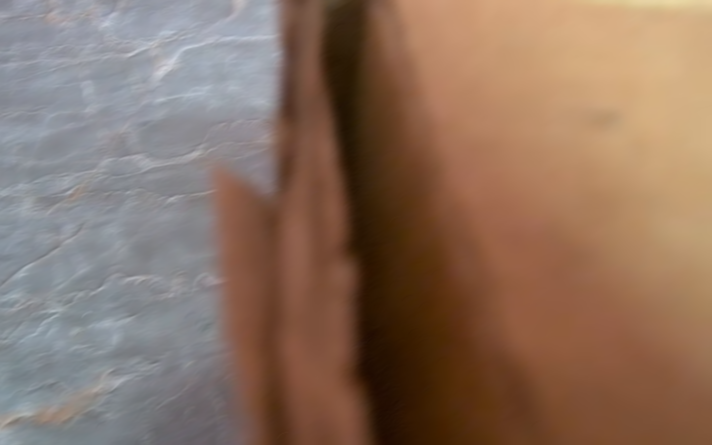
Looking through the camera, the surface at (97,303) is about 18.4 cm away.
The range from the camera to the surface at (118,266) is 19.3 cm.
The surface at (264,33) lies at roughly 27.9 cm from the camera.
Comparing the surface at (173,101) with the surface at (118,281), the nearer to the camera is the surface at (118,281).
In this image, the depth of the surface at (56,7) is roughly 27.5 cm.
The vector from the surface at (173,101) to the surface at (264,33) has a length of 6.7 cm.
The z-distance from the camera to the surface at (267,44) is 27.5 cm.
